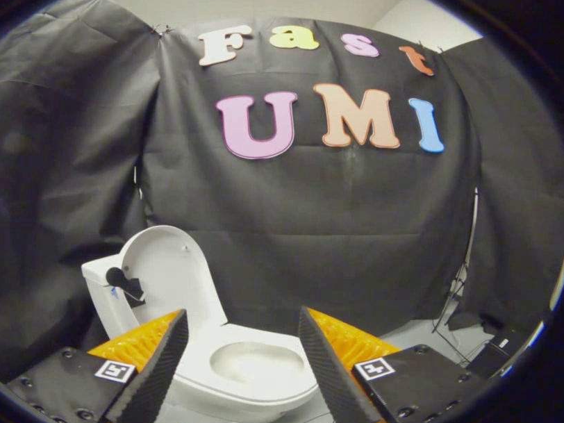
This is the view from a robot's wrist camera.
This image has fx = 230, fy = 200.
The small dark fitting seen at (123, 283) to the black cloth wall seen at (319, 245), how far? From the small dark fitting seen at (123, 283) to the black cloth wall seen at (319, 245) it is 26.1 inches.
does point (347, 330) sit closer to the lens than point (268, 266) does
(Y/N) Y.
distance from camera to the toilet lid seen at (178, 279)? The toilet lid seen at (178, 279) has a depth from the camera of 21.9 inches.
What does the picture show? A gripper with two orange and black fingers faces a white toilet in front of a black cloth backdrop with colourful letters reading "Fast UMI".
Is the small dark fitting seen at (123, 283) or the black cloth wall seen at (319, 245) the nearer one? Of the small dark fitting seen at (123, 283) and the black cloth wall seen at (319, 245), the shallower in depth is the small dark fitting.
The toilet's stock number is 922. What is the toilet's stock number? 922
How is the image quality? Fairly clear, with fisheye distortion
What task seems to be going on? The gripper seems to be approaching a toilet whose lid is up, perhaps to handle the lid.
